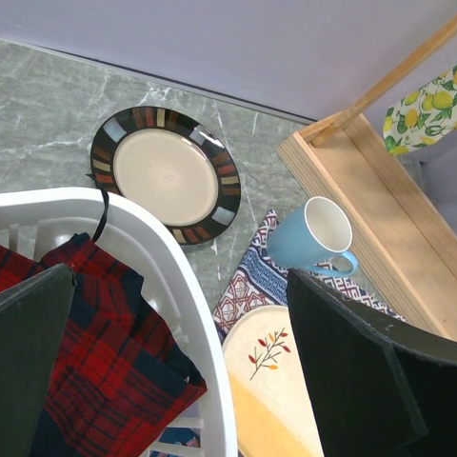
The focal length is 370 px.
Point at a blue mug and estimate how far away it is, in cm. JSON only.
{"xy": [300, 233], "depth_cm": 49.5}
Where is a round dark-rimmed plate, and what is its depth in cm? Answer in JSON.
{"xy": [155, 157], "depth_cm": 54.3}
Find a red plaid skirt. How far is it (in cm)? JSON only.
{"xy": [124, 380], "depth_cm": 25.7}
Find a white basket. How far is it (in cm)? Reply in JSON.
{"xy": [60, 213], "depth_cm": 30.4}
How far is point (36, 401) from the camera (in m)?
0.116
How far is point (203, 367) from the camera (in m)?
0.299
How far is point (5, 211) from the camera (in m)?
0.272
